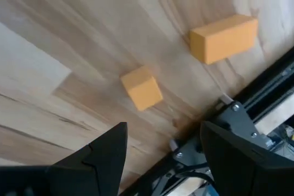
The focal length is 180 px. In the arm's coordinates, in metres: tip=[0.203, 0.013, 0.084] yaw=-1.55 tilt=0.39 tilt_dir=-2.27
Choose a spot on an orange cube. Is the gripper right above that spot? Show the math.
Orange cube: at (141, 88)
Where the gripper would land: (132, 64)
Offset right in the picture ≈ 0.002 m
Offset up in the picture ≈ -0.013 m
Picture right, in the arm's axes = (cos(yaw), sin(yaw)) = (cos(-1.55), sin(-1.55)) = (0.021, -1.000)
Picture up, in the arm's axes = (-sin(yaw), cos(yaw)) = (1.000, 0.021)
Move = offset right × picture right + offset up × picture up = 0.002 × (0.021, -1.000) + (-0.013) × (1.000, 0.021) = (-0.013, -0.002) m
New position = tip + move = (0.203, 0.013) + (-0.013, -0.002) = (0.190, 0.011) m
Length of the move = √((-0.013)² + (-0.002)²) = 0.013 m
Lined up (within 0.02 m)? 0.013 < 0.02, so yes
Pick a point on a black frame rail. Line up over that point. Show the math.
Black frame rail: at (274, 80)
Where the gripper would land: (132, 64)
Offset right in the picture ≈ 0.207 m
Offset up in the picture ≈ -0.047 m
Picture right, in the arm's axes = (cos(yaw), sin(yaw)) = (cos(-1.55), sin(-1.55)) = (0.021, -1.000)
Picture up, in the arm's axes = (-sin(yaw), cos(yaw)) = (1.000, 0.021)
Move = offset right × picture right + offset up × picture up = 0.207 × (0.021, -1.000) + (-0.047) × (1.000, 0.021) = (-0.043, -0.208) m
New position = tip + move = (0.203, 0.013) + (-0.043, -0.208) = (0.160, -0.195) m
Length of the move = √((-0.043)² + (-0.208)²) = 0.212 m
Already lined up (within 0.02 m)? 0.212 ≥ 0.02, so no
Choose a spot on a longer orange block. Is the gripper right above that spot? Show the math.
Longer orange block: at (224, 38)
Where the gripper would land: (132, 64)
Offset right in the picture ≈ 0.088 m
Offset up in the picture ≈ 0.027 m
Picture right, in the arm's axes = (cos(yaw), sin(yaw)) = (cos(-1.55), sin(-1.55)) = (0.021, -1.000)
Picture up, in the arm's axes = (-sin(yaw), cos(yaw)) = (1.000, 0.021)
Move = offset right × picture right + offset up × picture up = 0.088 × (0.021, -1.000) + 0.027 × (1.000, 0.021) = (0.029, -0.087) m
New position = tip + move = (0.203, 0.013) + (0.029, -0.087) = (0.232, -0.074) m
Length of the move = √(0.029² + (-0.087)²) = 0.092 m
Lined up (within 0.02 m)? 0.092 ≥ 0.02, so no
